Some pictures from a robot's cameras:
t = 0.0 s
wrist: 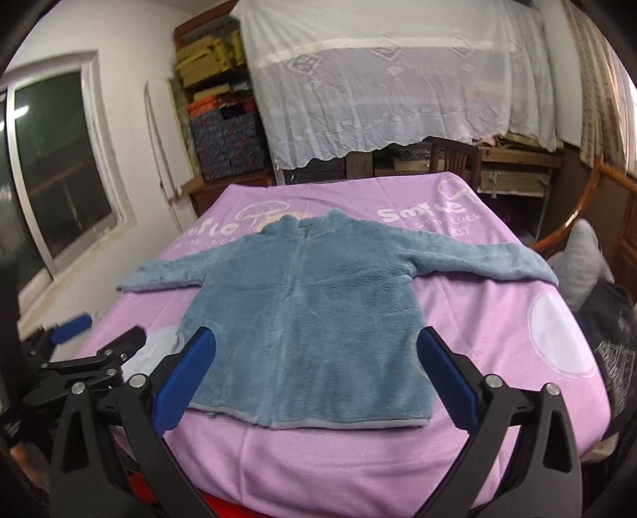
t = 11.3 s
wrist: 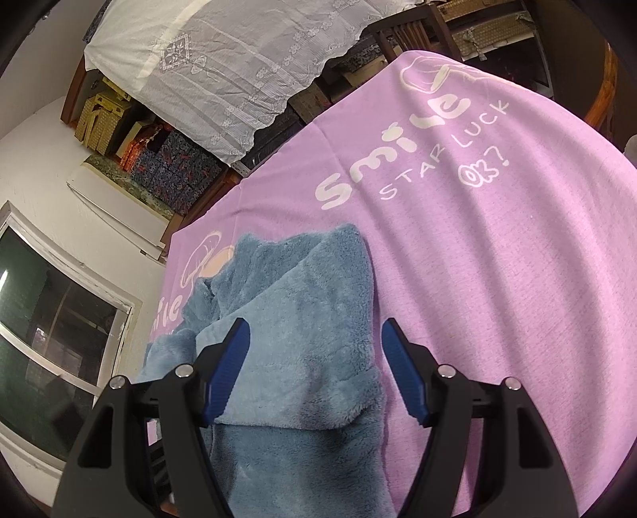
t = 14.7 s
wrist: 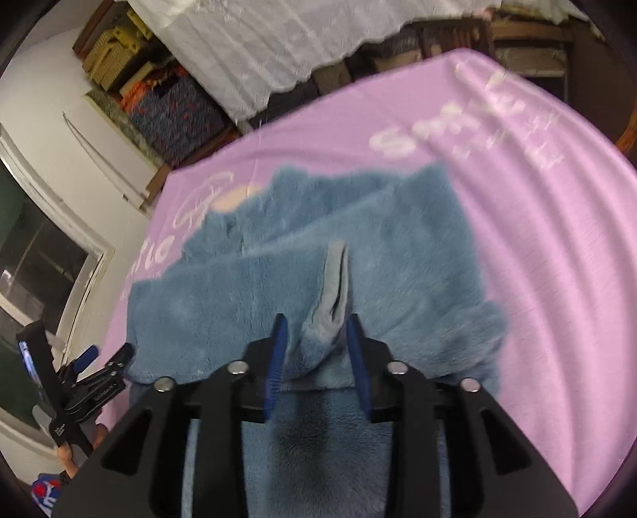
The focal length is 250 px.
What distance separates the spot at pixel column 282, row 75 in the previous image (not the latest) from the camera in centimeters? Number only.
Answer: 76.3
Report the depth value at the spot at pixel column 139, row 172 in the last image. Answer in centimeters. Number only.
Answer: 108.2
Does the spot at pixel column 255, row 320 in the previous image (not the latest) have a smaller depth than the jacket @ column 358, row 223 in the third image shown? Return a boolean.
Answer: false
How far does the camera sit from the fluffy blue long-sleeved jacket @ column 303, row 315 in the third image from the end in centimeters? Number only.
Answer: 30.2
